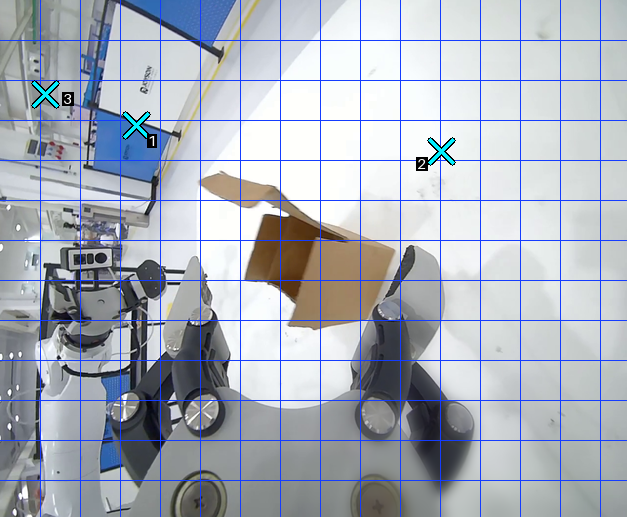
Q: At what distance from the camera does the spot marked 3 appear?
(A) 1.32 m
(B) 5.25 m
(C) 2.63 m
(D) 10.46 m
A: (C)
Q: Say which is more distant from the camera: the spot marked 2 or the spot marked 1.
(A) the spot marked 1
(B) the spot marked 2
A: (A)
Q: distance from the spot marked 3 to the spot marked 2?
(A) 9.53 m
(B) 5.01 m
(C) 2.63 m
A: (B)
